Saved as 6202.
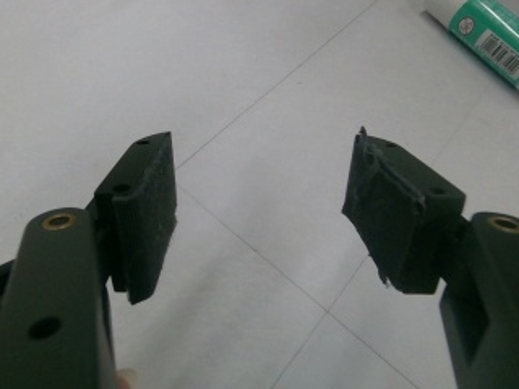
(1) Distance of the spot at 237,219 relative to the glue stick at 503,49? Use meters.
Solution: 0.183
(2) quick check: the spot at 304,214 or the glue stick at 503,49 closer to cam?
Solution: spot at 304,214
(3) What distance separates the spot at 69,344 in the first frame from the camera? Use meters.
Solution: 0.048
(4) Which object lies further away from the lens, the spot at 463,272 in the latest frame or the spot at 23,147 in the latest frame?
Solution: spot at 23,147 in the latest frame
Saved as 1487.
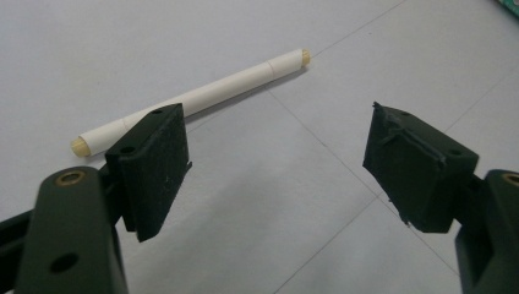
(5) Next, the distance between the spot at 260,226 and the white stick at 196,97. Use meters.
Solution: 0.081
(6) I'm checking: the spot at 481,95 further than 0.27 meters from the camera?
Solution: nope
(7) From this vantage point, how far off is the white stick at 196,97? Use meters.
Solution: 0.154
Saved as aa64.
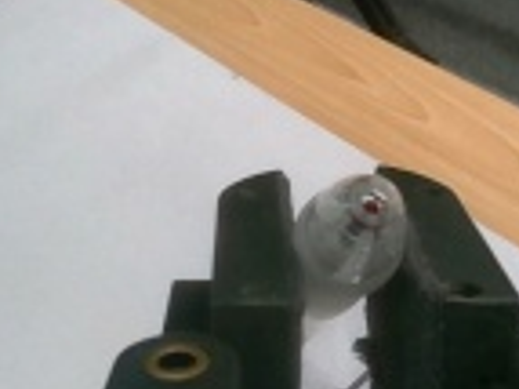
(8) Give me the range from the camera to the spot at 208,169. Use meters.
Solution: 0.401
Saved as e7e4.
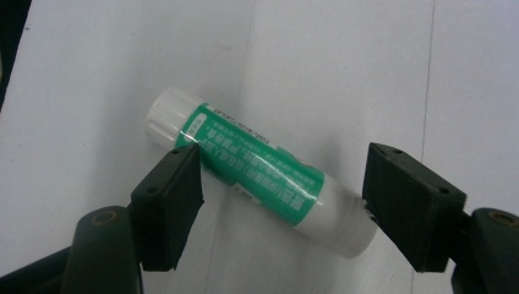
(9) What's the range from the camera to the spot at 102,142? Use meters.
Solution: 0.124
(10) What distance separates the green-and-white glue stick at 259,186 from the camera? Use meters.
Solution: 0.099
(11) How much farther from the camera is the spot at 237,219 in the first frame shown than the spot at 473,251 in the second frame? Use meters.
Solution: 0.093
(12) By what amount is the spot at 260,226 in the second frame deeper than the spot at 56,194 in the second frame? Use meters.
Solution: 0.064
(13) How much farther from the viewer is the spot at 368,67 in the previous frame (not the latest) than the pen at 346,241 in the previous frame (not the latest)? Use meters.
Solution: 0.393
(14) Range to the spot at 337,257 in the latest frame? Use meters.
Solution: 0.121
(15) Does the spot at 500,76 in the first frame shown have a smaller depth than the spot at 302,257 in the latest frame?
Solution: nope
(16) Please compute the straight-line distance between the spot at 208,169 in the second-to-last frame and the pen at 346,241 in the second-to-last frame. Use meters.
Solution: 0.318
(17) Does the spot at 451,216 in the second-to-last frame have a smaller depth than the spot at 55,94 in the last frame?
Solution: yep
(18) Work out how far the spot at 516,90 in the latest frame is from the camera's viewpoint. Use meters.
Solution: 0.132
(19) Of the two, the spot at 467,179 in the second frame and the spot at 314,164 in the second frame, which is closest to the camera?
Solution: spot at 467,179 in the second frame
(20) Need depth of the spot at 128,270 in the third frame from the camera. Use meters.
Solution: 0.361
